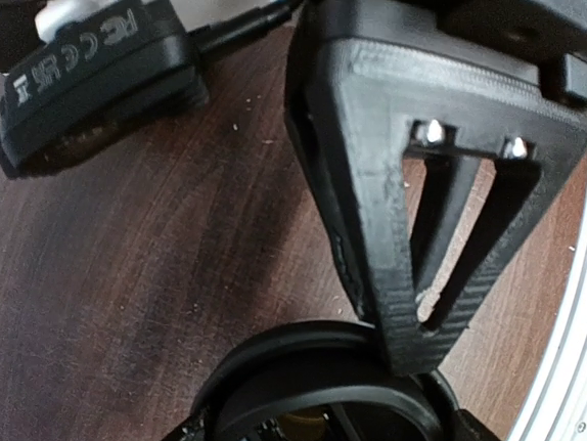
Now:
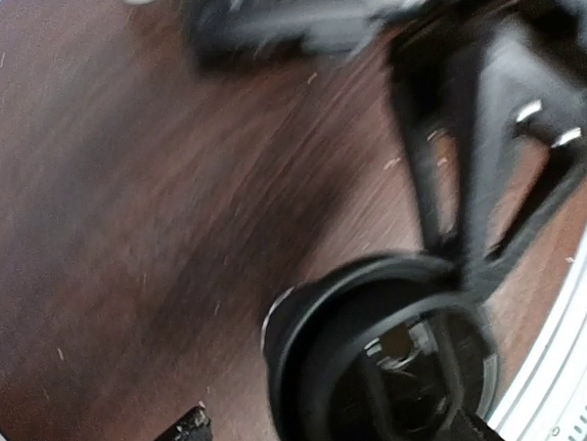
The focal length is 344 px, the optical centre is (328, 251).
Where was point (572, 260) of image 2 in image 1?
[574, 248]
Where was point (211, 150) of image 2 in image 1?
[150, 248]
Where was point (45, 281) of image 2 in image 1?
[44, 412]
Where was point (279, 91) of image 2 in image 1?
[203, 156]
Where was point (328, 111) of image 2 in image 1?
[263, 163]
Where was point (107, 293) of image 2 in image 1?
[102, 414]
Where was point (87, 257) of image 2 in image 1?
[72, 384]
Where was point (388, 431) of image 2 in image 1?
out of view
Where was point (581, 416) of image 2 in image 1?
out of view
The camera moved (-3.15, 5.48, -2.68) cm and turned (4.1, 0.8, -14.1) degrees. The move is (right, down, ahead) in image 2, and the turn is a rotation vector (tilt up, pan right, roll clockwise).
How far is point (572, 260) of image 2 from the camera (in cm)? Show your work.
Same point in image 1: (574, 248)
Lens distortion: too large to triangulate
Depth ≈ 26.1 cm
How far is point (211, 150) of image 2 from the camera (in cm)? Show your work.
Same point in image 1: (150, 248)
Lens distortion: too large to triangulate
Depth ≈ 22.5 cm
